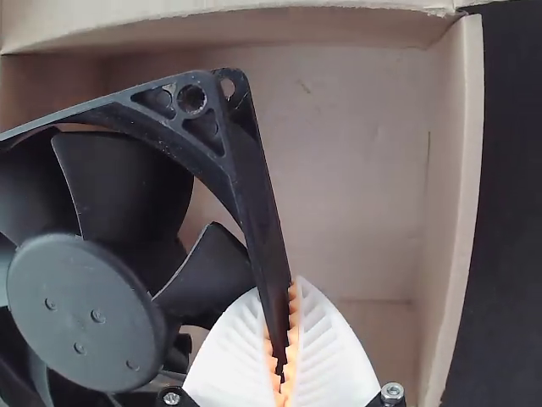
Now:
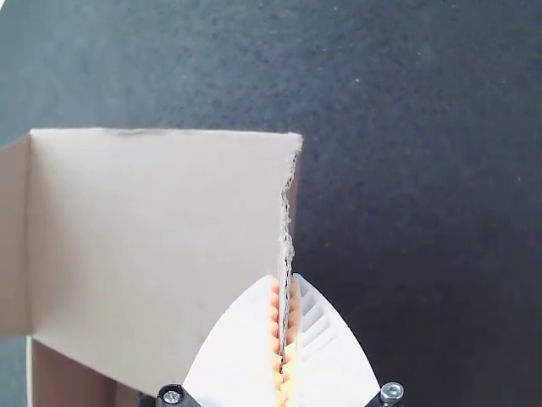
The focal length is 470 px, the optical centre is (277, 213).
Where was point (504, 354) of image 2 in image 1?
out of view
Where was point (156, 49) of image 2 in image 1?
out of view
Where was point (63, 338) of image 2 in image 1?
[53, 15]
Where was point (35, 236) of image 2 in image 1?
out of view
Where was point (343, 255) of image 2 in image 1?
out of view
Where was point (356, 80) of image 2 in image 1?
out of view
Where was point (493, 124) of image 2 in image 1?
out of view
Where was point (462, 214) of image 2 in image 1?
out of view
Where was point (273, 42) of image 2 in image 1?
out of view
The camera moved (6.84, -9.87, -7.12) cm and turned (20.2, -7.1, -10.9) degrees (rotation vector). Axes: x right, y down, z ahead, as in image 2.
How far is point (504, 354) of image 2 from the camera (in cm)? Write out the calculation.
Match in image 1: out of view, so can't triangulate
Depth by eye ≈ 22.9 cm
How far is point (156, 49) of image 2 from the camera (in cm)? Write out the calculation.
Match in image 1: out of view, so can't triangulate
Depth by eye ≈ 35.6 cm
